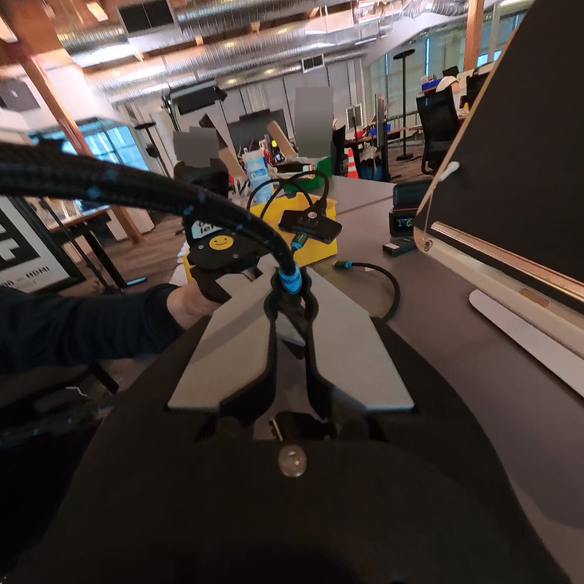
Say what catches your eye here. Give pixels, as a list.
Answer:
- braided cable [142,192]

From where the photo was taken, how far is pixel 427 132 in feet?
7.567

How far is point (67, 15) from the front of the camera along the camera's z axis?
312.4 centimetres

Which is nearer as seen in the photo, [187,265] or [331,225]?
[331,225]

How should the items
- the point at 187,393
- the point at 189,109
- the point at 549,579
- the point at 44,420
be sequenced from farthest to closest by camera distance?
the point at 189,109 → the point at 44,420 → the point at 187,393 → the point at 549,579

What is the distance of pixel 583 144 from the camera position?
0.155 metres

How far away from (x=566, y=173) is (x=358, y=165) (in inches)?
178.07

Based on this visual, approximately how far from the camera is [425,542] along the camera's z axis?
0.131ft

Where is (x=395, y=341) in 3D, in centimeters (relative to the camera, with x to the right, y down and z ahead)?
(3.6, 1.7, 8.4)

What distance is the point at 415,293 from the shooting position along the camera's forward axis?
33.3 centimetres

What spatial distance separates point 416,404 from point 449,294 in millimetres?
303

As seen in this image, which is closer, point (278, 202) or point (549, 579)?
point (549, 579)

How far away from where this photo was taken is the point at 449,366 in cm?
23.1

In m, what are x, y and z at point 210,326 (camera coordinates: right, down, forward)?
(-0.030, 0.013, 0.090)

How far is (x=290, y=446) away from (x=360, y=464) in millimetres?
15

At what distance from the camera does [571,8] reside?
0.590 ft

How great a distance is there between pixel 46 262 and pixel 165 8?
4416mm

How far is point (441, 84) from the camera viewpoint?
108.63 inches
